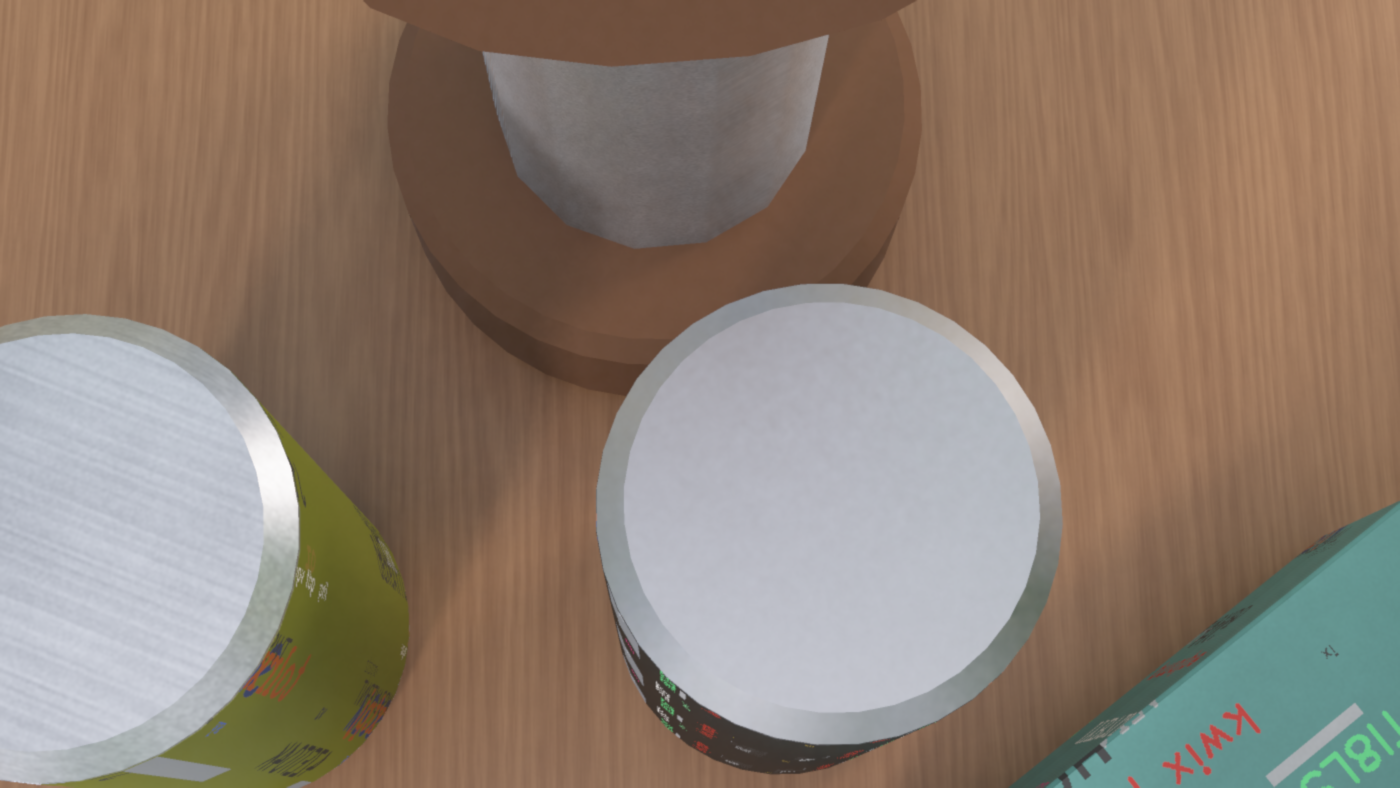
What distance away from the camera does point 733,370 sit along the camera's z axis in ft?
0.85

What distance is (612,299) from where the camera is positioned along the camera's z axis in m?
0.35

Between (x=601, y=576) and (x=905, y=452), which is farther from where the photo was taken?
(x=601, y=576)

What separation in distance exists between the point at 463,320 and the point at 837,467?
150 mm

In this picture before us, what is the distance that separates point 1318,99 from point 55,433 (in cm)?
27.8

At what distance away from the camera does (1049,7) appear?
15.96 inches

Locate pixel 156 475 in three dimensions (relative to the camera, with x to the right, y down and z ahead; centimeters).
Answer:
(-7.5, 1.1, 25.3)

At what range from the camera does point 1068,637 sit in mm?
372

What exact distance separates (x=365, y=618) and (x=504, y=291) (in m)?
0.07

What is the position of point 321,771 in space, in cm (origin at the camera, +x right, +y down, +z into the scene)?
(-7.3, 7.3, 35.2)

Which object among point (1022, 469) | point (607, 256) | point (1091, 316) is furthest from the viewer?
point (1091, 316)

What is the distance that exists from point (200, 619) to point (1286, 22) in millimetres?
277

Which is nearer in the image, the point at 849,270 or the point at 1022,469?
the point at 1022,469

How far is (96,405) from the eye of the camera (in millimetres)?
255

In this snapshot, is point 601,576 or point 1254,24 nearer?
point 601,576

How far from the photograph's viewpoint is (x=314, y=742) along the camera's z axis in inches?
12.60

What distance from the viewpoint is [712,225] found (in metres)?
0.35

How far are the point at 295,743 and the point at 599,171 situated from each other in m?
0.11

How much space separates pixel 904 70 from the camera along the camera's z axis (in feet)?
1.20

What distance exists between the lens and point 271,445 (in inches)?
10.13

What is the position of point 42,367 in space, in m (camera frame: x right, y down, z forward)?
(-0.092, -0.004, 0.257)

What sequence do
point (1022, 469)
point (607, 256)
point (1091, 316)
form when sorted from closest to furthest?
point (1022, 469)
point (607, 256)
point (1091, 316)

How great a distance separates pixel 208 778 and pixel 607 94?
0.411 feet
